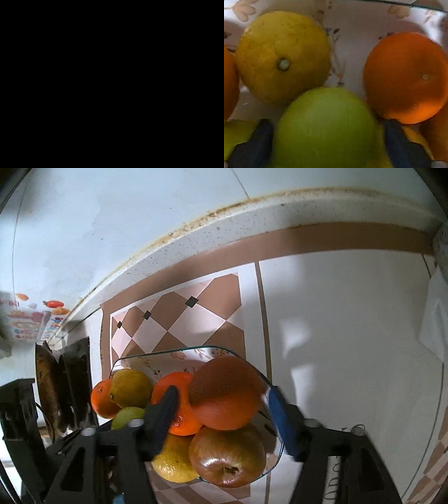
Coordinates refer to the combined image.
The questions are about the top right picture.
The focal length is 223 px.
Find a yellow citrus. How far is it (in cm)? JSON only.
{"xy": [284, 57], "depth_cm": 10.9}
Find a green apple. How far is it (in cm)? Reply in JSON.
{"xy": [324, 141], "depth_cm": 9.4}
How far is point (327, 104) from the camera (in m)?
0.10
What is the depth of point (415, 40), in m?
0.14
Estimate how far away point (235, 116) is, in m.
0.16
